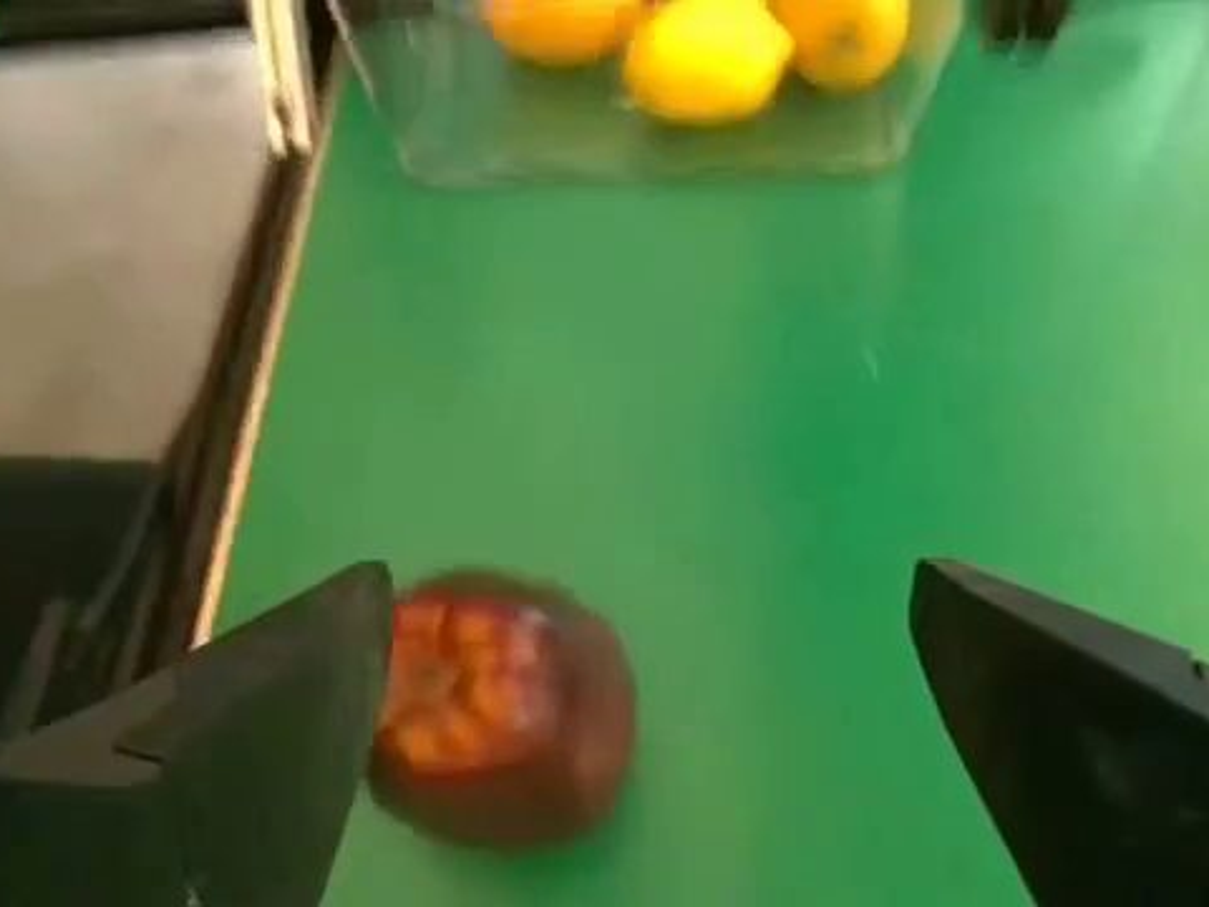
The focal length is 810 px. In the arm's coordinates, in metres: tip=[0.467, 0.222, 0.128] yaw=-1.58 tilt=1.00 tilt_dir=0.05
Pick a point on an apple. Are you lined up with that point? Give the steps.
Apple: at (499, 706)
Going straight down, the gripper lands at: (682, 810)
Error right in the image ≈ -0.035 m
Error up in the image ≈ 0.005 m
Image right, in the arm's axes = (cos(yaw), sin(yaw)) = (cos(-1.58), sin(-1.58)) = (-0.009, -1.000)
Image up, in the arm's axes = (-sin(yaw), cos(yaw)) = (1.000, -0.009)
Move = error right × image right + error up × image up = -0.035 × (-0.009, -1.000) + 0.005 × (1.000, -0.009) = (0.005, 0.035) m
New position = tip + move = (0.467, 0.222) + (0.005, 0.035) = (0.472, 0.257) m
Length of the move = √(0.005² + 0.035²) = 0.035 m
Lined up (within 0.02 m)? 0.035 ≥ 0.02, so no
